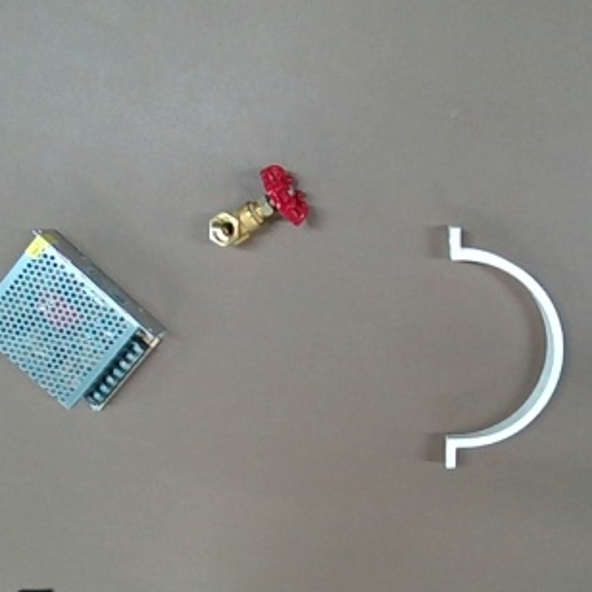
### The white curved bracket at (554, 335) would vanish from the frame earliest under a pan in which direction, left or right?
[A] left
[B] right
A

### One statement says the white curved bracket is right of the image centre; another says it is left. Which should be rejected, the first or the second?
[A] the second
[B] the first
A

